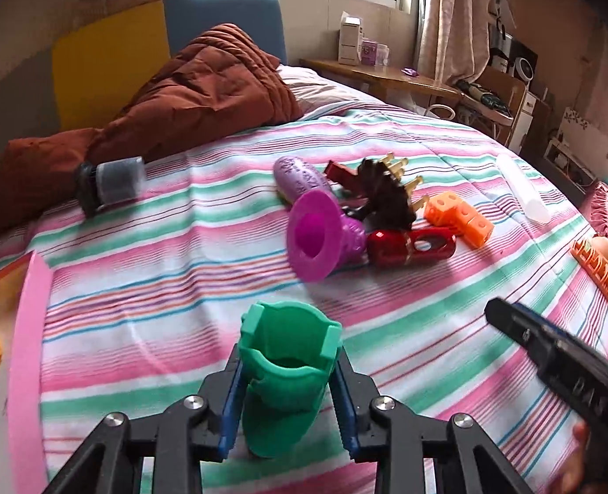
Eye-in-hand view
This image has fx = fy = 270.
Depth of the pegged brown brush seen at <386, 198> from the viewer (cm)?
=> 18.7
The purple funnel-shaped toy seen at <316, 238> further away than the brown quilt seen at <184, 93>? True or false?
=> false
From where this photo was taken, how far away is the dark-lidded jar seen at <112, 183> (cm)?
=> 19.8
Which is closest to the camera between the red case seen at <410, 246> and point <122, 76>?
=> red case seen at <410, 246>
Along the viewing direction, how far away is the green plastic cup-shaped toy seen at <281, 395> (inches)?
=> 3.3
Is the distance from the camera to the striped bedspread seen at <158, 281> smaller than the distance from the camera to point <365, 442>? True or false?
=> false
